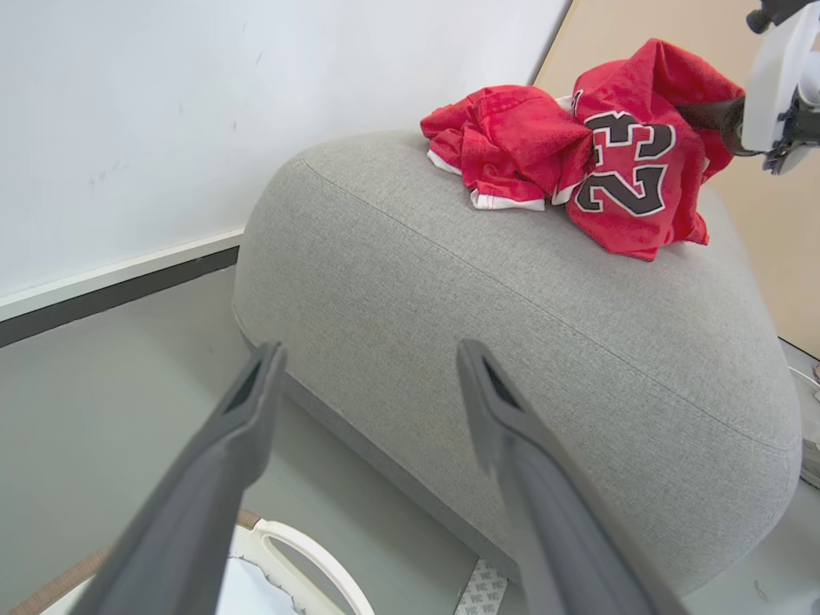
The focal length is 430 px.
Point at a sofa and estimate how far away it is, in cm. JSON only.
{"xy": [499, 318], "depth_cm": 34.4}
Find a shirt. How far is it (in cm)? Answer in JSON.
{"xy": [630, 177], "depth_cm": 34.8}
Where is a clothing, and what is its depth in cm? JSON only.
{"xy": [499, 142], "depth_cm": 39.1}
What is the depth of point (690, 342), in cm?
32.7
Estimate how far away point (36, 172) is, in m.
0.450
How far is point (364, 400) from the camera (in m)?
0.434
